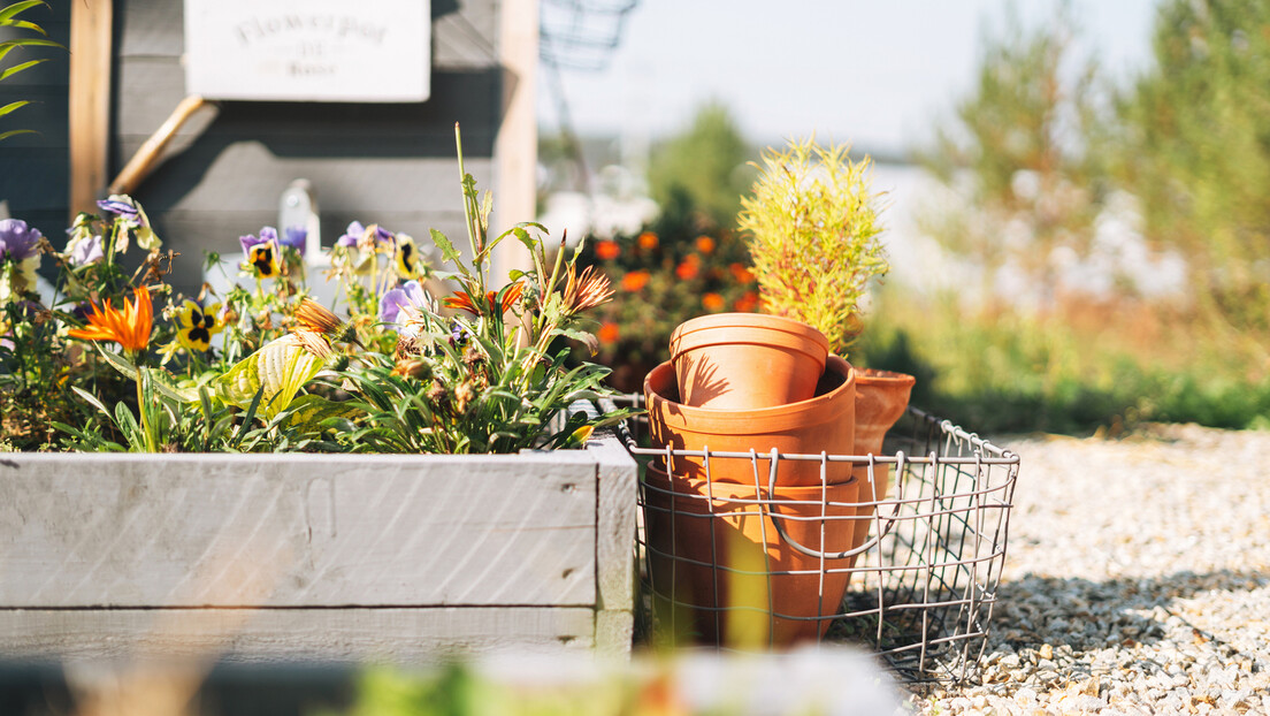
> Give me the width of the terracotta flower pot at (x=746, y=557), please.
Somewhere near 195 mm.
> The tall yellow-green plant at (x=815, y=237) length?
251 mm end to end.
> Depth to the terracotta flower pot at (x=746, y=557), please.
Close to 1038 mm.
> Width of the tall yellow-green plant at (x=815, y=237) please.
About 154 mm across.
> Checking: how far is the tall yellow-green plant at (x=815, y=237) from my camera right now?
Somewhere near 1266 mm.
